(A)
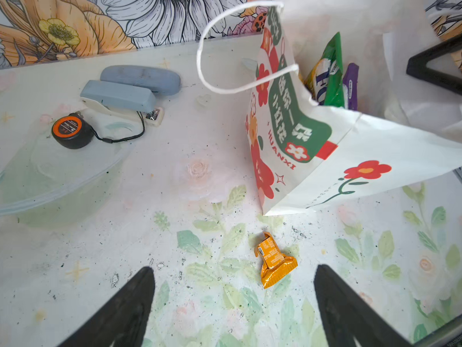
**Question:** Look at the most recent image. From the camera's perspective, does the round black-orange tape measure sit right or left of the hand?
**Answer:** Left

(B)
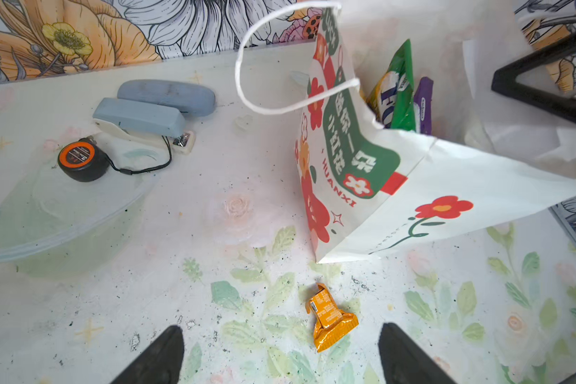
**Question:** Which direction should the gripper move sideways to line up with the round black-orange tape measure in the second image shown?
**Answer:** Left

